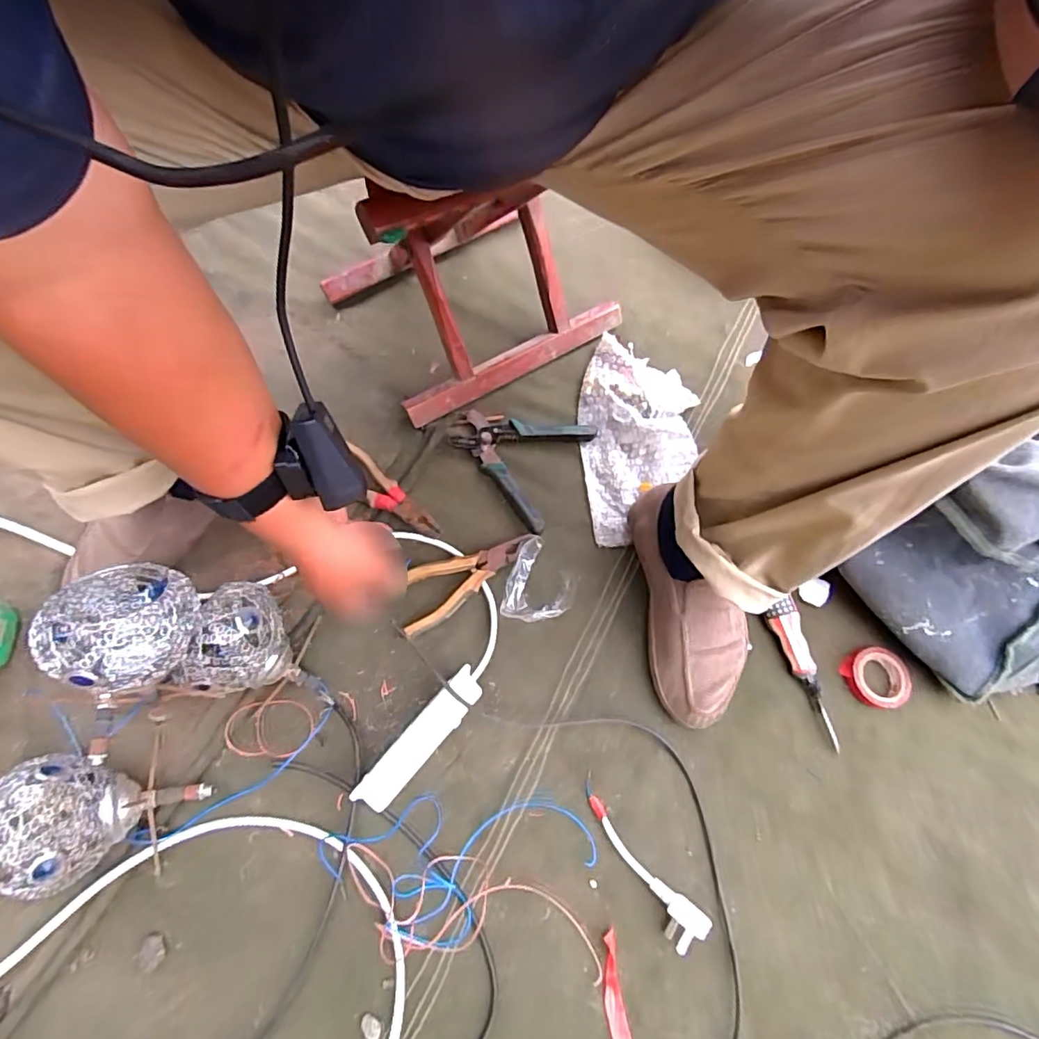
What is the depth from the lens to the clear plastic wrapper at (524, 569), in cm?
59.9
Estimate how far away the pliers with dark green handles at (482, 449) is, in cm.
65.5
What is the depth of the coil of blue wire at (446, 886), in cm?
49.0
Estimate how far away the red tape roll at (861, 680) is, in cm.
58.2
